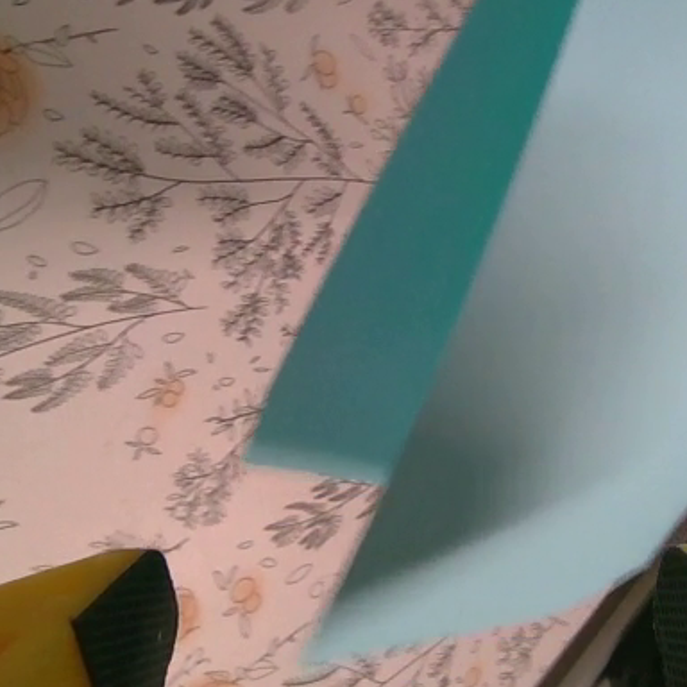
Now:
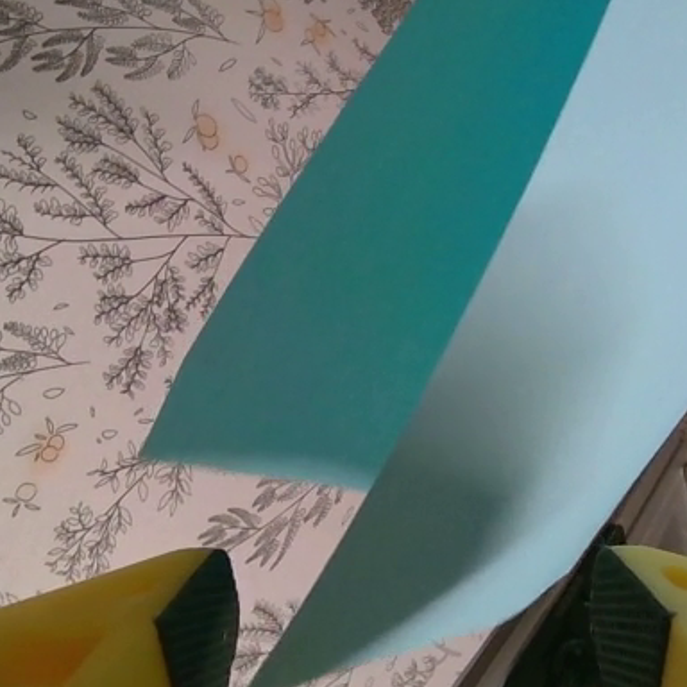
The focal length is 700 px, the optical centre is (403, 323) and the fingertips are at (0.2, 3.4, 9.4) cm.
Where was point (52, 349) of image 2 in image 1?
[172, 293]
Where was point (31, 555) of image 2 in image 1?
[151, 499]
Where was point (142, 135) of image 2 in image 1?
[260, 72]
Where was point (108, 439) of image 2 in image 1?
[225, 386]
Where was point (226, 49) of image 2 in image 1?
out of view
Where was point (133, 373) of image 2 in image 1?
[250, 319]
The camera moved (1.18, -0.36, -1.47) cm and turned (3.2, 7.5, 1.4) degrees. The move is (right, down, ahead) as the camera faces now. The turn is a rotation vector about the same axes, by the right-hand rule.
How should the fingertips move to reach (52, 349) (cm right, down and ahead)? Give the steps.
In image 1: (172, 293)
Lens distortion: small, but the point shifts too little to triangulate reliably
Depth ≈ 21.8 cm
Right of the camera = (x − centre x) × depth ÷ focal length = (52 − 403) × 21.8 ÷ 700 = -10.9 cm
Down from the camera = (y − centre y) × depth ÷ focal length = (349 − 323) × 21.8 ÷ 700 = 0.8 cm
Offset = (right, down, depth) − fingertips = (-10.9, 0.8, 21.8) − (0.2, 3.4, 9.4) = (-11.1, -2.6, 12.4) cm
Between the fingers? no
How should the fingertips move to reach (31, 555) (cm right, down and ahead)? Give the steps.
In image 1: (151, 499)
Lens distortion: small, but the point shifts too little to triangulate reliably
Depth ≈ 21.0 cm
Right of the camera ≈ -11.3 cm
Down from the camera ≈ 7.1 cm
Offset = (right, down, depth) − fingertips = (-11.3, 7.1, 21.0) − (0.2, 3.4, 9.4) = (-11.5, 3.7, 11.6) cm
Between the fingers? no
